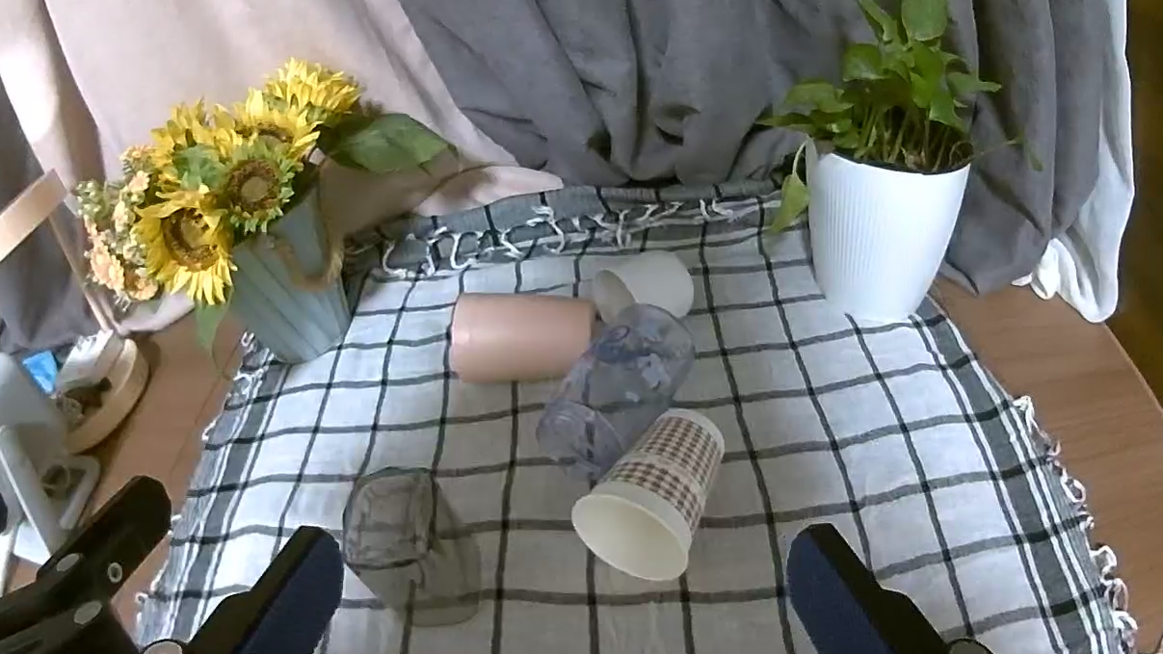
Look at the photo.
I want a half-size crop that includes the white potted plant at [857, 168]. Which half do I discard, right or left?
left
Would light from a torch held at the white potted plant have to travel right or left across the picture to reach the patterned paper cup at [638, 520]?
left
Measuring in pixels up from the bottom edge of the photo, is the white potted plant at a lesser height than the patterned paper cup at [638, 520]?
no
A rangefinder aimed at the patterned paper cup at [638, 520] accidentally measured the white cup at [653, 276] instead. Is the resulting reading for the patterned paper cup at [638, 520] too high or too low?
too high
